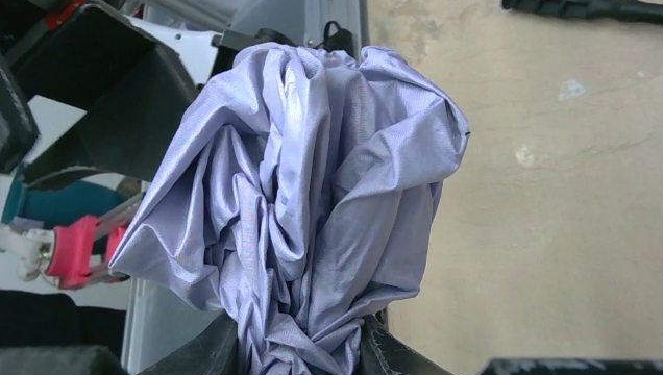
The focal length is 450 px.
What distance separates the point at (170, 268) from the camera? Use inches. 4.5
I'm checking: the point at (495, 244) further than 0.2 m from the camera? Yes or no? yes
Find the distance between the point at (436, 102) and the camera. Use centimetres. 10.1
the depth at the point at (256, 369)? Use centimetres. 10.1
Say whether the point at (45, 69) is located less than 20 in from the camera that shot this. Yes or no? yes
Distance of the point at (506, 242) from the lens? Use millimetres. 339
